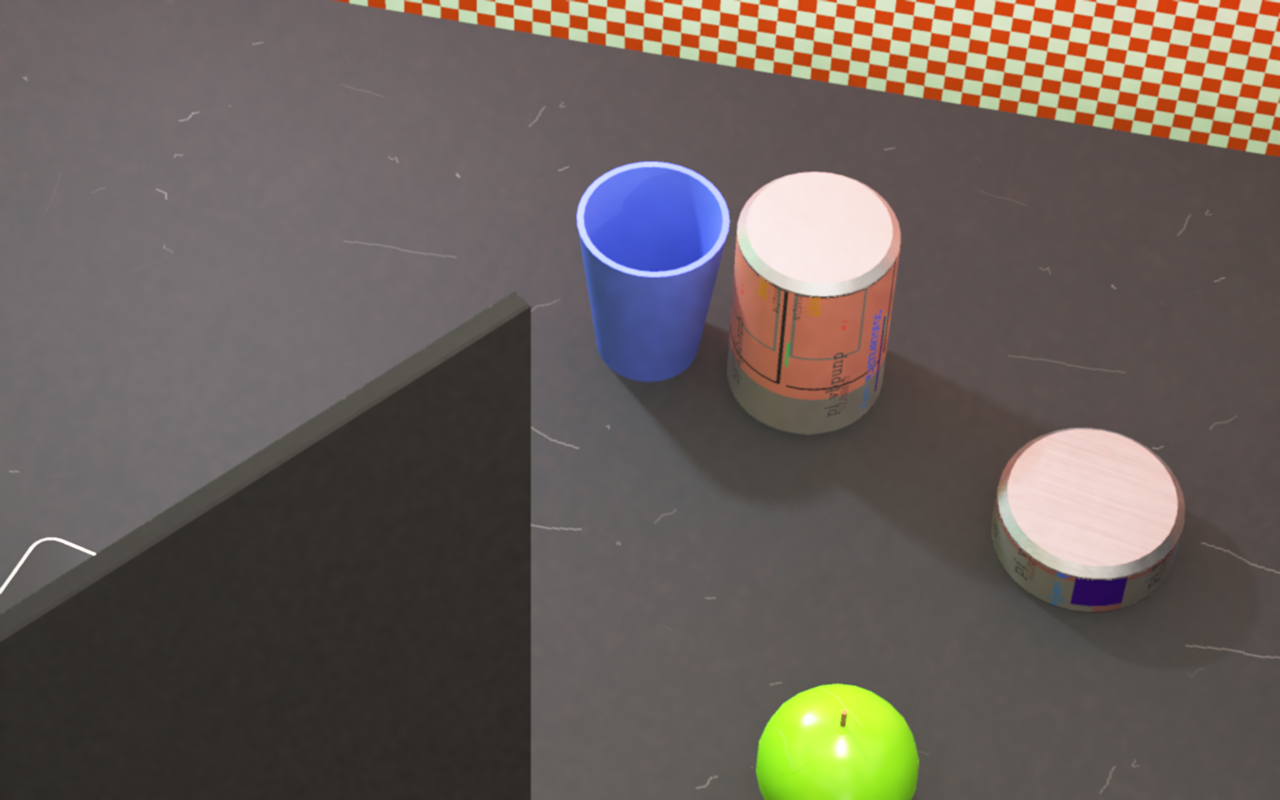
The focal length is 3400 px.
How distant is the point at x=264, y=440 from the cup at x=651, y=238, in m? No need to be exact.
0.2
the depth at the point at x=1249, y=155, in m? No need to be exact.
1.7
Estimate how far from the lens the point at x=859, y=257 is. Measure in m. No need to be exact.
1.5
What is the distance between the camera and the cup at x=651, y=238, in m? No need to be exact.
1.6
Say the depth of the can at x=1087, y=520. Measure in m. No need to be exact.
1.5
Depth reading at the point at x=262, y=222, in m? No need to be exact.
1.7
